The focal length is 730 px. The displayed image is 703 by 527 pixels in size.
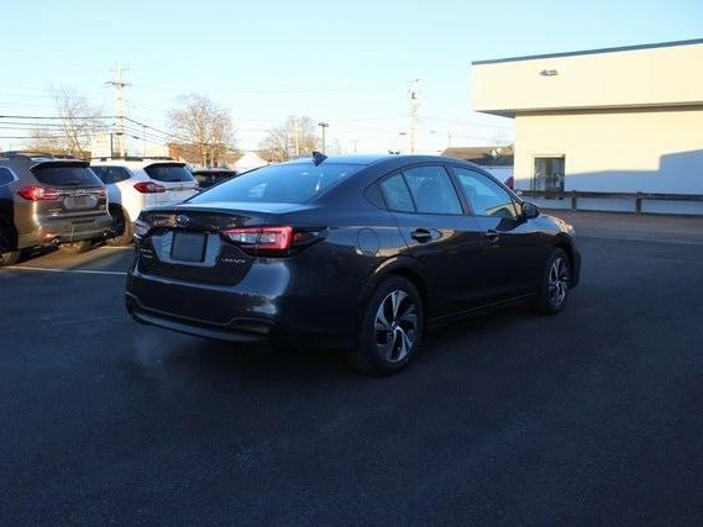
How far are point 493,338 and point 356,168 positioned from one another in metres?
1.99

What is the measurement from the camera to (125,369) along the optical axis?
5.32 metres

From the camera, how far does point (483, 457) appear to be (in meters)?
3.83

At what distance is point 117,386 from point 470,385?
7.89ft

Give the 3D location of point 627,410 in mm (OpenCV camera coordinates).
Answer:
(1711, 913, 4539)

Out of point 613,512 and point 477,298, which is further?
point 477,298

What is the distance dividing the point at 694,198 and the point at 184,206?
2145 centimetres

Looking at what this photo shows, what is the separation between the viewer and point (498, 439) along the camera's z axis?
4.06 meters

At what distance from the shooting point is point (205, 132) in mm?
72749

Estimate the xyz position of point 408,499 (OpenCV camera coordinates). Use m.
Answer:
(0.26, 1.09, 3.36)

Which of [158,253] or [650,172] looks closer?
[158,253]

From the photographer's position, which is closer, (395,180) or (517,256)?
(395,180)

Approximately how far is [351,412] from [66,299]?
196 inches

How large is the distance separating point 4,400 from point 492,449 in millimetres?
3108

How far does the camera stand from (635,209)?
80.3 ft

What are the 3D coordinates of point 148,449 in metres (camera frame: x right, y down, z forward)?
(-1.09, 1.00, 3.88)

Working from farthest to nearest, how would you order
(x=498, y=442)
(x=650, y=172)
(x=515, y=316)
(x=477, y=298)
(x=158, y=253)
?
(x=650, y=172) > (x=515, y=316) > (x=477, y=298) > (x=158, y=253) > (x=498, y=442)

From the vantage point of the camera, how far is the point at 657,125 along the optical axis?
79.6ft

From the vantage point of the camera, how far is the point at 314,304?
15.3 ft

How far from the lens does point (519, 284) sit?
21.8ft

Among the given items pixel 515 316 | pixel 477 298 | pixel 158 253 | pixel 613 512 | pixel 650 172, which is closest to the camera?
pixel 613 512

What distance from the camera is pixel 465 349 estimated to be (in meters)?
5.92

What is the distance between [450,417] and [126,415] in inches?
77.2
